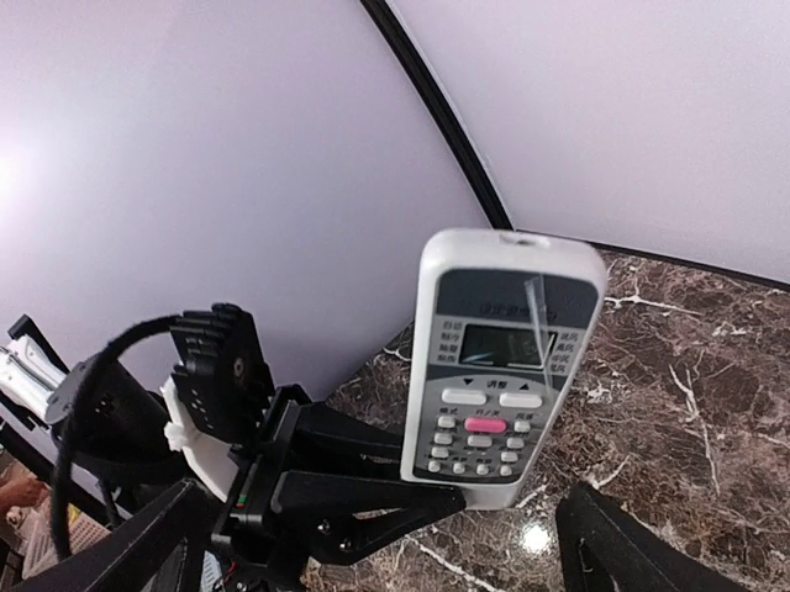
1. Must the end effector translate rightward to align with the remote control @ column 509, row 301?
a: Yes b: No
a
2. How far does the hand need to go straight ahead to be even with the remote control @ column 509, row 301?
a: 1.8 centimeters b: 0.9 centimeters c: 3.6 centimeters
c
